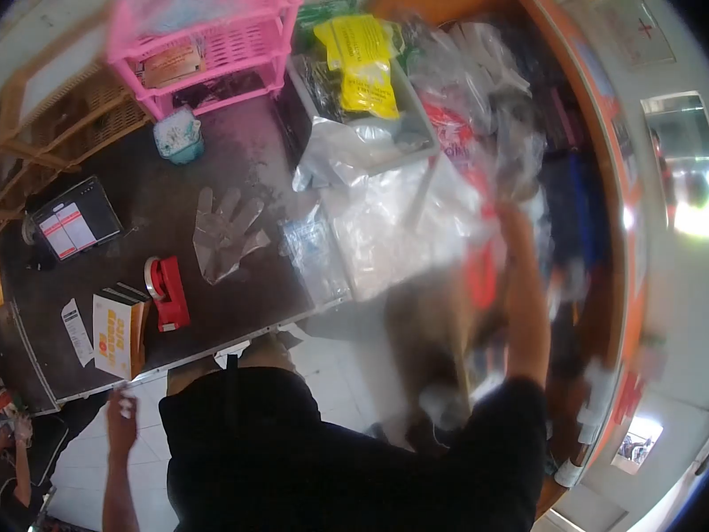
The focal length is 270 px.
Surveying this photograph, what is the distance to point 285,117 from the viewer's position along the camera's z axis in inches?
22.07

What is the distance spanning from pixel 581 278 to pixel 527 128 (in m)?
0.611

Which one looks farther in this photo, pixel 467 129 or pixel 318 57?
pixel 467 129

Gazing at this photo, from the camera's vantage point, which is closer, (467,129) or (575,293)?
(467,129)

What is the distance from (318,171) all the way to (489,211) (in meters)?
0.535

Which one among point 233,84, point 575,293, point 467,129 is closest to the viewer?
point 233,84

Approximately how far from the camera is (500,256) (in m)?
0.791

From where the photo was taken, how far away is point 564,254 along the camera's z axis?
2.701 ft

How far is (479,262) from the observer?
0.760 meters

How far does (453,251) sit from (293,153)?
490 mm

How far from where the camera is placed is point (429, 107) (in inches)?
24.90

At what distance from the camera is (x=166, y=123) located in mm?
405

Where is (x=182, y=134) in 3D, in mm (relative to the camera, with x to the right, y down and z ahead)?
(-341, -265, 420)

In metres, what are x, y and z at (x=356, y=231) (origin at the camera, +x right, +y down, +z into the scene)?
(0.005, -0.077, 0.615)

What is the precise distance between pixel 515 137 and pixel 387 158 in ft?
1.535

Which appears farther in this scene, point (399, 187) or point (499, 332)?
point (499, 332)

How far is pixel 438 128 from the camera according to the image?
0.672 meters

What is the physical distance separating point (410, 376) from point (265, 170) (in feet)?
5.138

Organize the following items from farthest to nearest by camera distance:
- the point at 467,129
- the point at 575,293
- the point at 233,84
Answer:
1. the point at 575,293
2. the point at 467,129
3. the point at 233,84

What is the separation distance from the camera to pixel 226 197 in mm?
558

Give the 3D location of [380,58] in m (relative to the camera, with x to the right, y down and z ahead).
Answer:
(0.068, -0.492, 0.510)

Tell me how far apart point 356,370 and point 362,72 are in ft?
4.625

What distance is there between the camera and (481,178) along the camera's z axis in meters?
0.729
